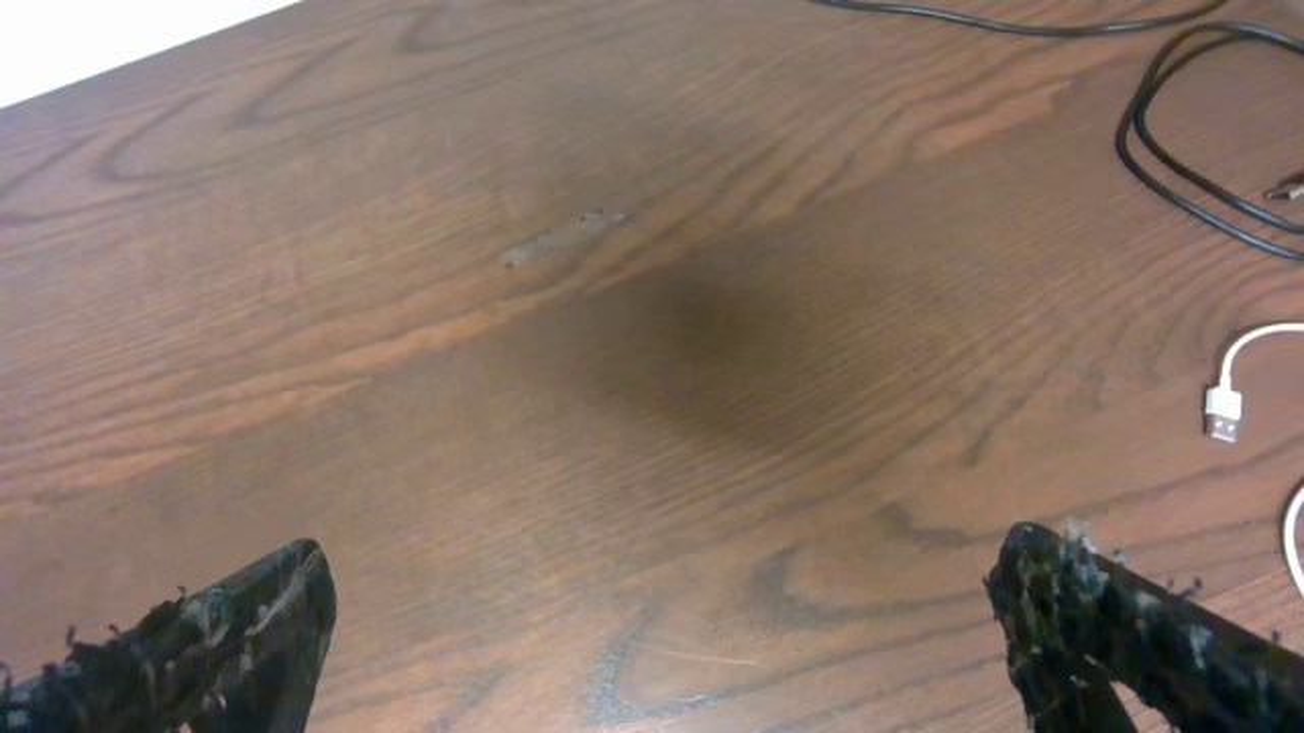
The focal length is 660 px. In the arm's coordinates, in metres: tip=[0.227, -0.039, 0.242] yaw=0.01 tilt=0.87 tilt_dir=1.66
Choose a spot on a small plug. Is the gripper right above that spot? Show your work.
Small plug: pixel (1219, 398)
Going straight down, the gripper lands at: (693, 654)
Gap right in the image ≈ 0.273 m
Gap up in the image ≈ 0.121 m
Image right, in the arm's axes = (cos(yaw), sin(yaw)) = (cos(0.01), sin(0.01)) = (1.000, 0.010)
Image up, in the arm's axes = (-sin(yaw), cos(yaw)) = (-0.010, 1.000)
Move = gap right · image right + gap up · image up = 0.273 · (1.000, 0.010) + 0.121 · (-0.010, 1.000) = (0.272, 0.124) m
Target = tip + move = (0.227, -0.039) + (0.272, 0.124) = (0.499, 0.085) m
Distance to move = √(0.272² + 0.124²) = 0.299 m
Lined up (within 0.02 m)? 0.299 ≥ 0.02, so no
